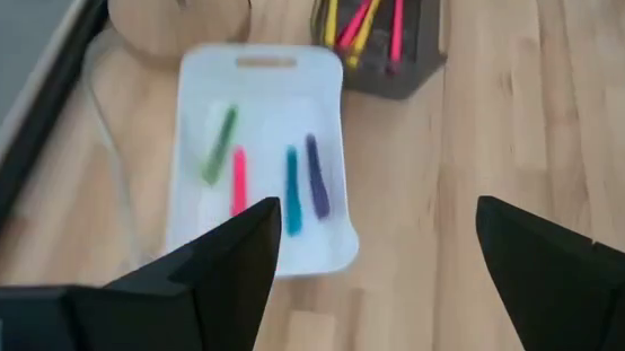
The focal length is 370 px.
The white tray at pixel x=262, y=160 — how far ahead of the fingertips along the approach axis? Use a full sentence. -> For the fingertips to be even with the white tray at pixel x=262, y=160, the arm must advance 24.9 centimeters.
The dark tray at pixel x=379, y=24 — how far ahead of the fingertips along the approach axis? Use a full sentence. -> For the fingertips to be even with the dark tray at pixel x=379, y=24, the arm must advance 39.2 centimeters.
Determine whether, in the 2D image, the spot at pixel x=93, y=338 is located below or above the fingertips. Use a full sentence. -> In the 2D image, the spot at pixel x=93, y=338 is below the fingertips.
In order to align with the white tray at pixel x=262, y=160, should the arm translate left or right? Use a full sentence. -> From the hand's current position, the white tray at pixel x=262, y=160 is to the left.
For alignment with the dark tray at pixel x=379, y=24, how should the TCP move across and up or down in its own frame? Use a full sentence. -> To line the gripper up with the dark tray at pixel x=379, y=24 in its own frame, it should move 2.7 centimeters right and 5.0 centimeters up.
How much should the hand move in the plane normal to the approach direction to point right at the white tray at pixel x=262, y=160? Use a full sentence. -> The alignment correction needed for the white tray at pixel x=262, y=160 in gripper coordinates is 9.9 centimeters left and 7.9 centimeters down.
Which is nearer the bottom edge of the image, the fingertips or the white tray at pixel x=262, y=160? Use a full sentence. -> The fingertips are nearer the bottom of the image than the white tray at pixel x=262, y=160.
